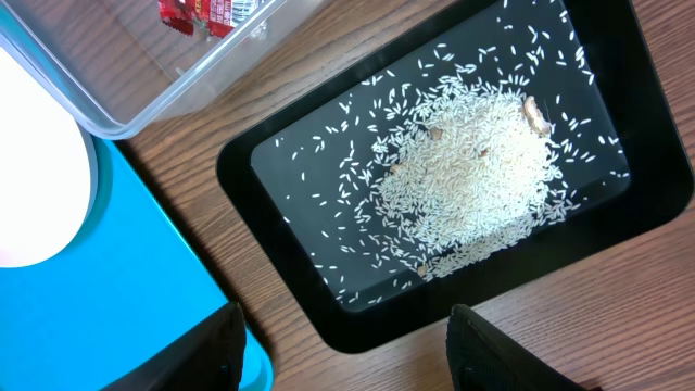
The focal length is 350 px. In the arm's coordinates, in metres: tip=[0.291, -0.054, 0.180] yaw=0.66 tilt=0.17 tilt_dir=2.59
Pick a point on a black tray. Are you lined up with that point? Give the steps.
Black tray: pixel (645, 200)
Spot straight below the gripper: (359, 174)
Offset right in the image: about 0.208 m
Offset up in the image: about -0.013 m
Image right, in the arm's axes = (cos(yaw), sin(yaw)) = (cos(0.66), sin(0.66)) = (0.790, 0.613)
Image up, in the arm's axes = (-sin(yaw), cos(yaw)) = (-0.613, 0.790)
Move = offset right * image right + offset up * image up = 0.208 * (0.790, 0.613) + (-0.013) * (-0.613, 0.790) = (0.172, 0.117) m
New position = tip + move = (0.291, -0.054) + (0.172, 0.117) = (0.463, 0.063) m
Length of the move = sqrt(0.172^2 + 0.117^2) = 0.208 m
Lined up (within 0.02 m)? 0.208 >= 0.02, so no
